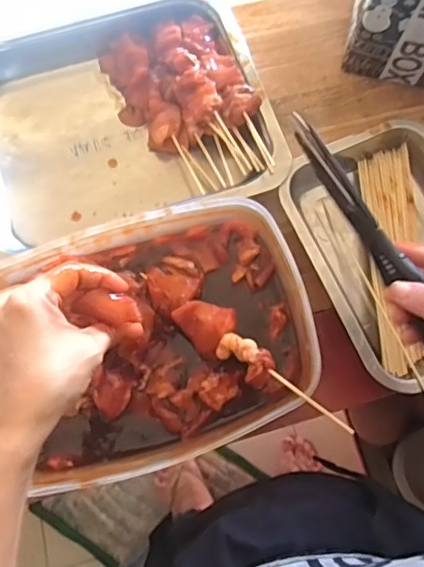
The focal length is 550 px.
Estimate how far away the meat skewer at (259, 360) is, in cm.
45.5
